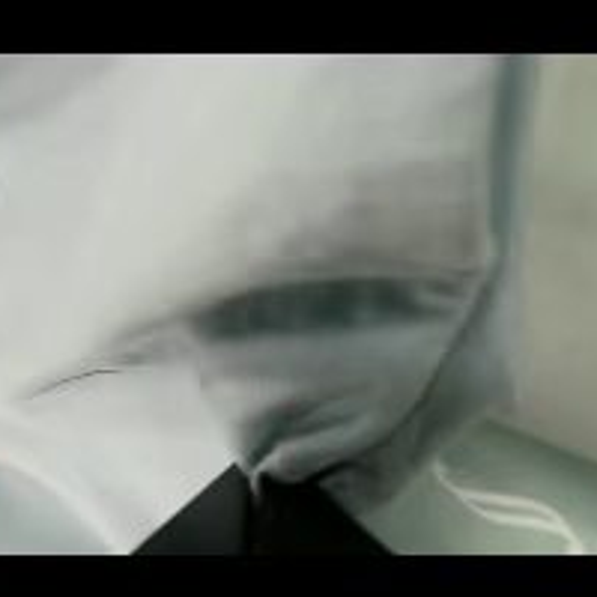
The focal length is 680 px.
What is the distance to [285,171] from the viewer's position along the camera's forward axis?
0.145 metres

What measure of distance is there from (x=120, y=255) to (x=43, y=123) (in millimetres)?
41

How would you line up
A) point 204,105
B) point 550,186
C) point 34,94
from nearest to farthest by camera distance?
point 550,186 → point 204,105 → point 34,94

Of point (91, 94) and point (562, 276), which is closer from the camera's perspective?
point (562, 276)

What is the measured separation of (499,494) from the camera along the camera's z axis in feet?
0.459

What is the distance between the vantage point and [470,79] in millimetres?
116

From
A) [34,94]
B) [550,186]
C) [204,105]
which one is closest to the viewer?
[550,186]

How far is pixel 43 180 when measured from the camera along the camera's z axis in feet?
0.637

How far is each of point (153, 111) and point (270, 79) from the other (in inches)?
1.39

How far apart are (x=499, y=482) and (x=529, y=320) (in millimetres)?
36

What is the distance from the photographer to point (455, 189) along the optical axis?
12.5 cm

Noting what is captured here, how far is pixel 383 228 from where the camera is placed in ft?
0.446

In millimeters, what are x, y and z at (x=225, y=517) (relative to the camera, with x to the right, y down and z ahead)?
(-16, 48, 145)

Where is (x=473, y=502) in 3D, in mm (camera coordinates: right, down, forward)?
(37, 43, 145)

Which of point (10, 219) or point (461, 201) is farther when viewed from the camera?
point (10, 219)

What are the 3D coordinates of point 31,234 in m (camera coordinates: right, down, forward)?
(-0.082, -0.020, 0.207)

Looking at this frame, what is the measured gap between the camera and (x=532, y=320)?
123mm

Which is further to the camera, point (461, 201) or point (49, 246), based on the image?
point (49, 246)

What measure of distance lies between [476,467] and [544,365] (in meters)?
0.029

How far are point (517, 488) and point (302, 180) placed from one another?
75 mm

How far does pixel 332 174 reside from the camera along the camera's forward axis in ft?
0.453

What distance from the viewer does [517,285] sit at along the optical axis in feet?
0.404

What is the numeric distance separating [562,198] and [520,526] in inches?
2.65
